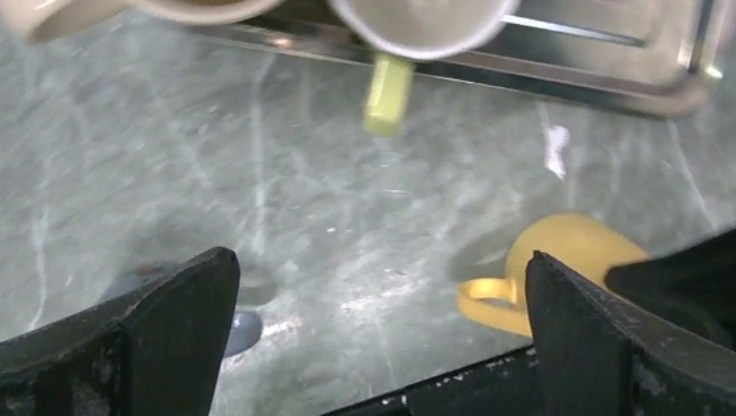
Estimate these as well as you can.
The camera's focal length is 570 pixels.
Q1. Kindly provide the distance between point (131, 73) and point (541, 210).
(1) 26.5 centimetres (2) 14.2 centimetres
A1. (1) 26.5 centimetres

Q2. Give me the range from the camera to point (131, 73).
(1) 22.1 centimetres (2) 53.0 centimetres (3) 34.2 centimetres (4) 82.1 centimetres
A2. (3) 34.2 centimetres

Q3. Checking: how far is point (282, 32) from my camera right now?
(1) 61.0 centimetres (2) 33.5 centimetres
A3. (2) 33.5 centimetres

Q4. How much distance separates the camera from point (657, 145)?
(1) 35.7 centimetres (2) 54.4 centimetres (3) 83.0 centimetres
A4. (1) 35.7 centimetres

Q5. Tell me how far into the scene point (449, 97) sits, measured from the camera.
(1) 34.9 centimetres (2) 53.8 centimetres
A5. (1) 34.9 centimetres

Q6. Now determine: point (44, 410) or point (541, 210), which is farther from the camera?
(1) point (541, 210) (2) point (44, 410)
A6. (1) point (541, 210)

